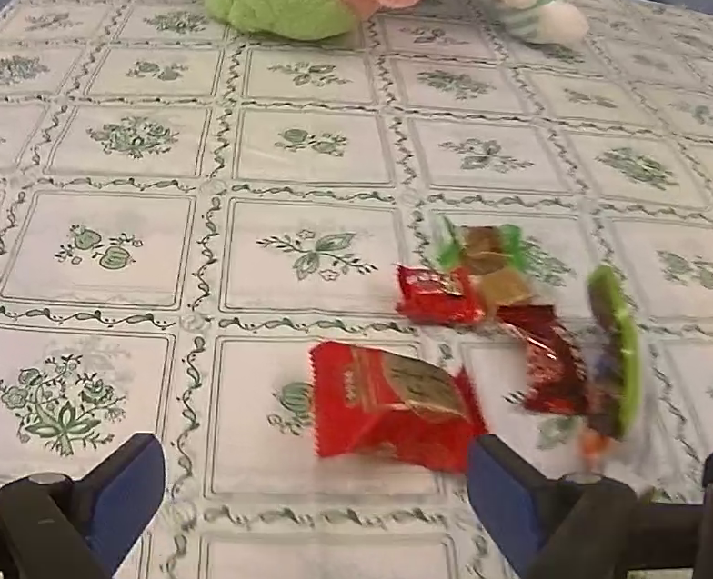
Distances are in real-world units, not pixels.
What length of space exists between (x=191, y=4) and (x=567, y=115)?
304 mm

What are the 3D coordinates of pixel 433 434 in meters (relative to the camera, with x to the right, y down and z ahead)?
(0.026, 0.048, 0.222)

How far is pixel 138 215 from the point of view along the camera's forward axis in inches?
12.14

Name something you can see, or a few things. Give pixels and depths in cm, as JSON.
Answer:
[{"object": "green-ended candy", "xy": [483, 247], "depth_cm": 30.6}, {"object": "large red packet", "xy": [390, 401], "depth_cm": 21.1}]

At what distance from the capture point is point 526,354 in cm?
27.9

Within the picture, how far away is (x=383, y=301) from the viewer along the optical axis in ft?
0.95

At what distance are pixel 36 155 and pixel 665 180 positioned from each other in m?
0.36

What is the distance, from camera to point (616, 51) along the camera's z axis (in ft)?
1.75

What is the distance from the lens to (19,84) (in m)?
0.38

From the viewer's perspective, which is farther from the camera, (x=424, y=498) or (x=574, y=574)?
(x=424, y=498)

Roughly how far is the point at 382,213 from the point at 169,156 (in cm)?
11.5

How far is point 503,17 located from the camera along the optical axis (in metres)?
0.50

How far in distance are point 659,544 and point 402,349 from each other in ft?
0.62

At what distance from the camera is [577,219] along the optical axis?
1.133 feet

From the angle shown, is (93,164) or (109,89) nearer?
(93,164)

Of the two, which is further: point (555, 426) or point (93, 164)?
point (93, 164)

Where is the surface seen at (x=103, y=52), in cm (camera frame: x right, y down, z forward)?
(-17.2, -16.3, 42.2)

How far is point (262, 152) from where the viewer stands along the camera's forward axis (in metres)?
0.35
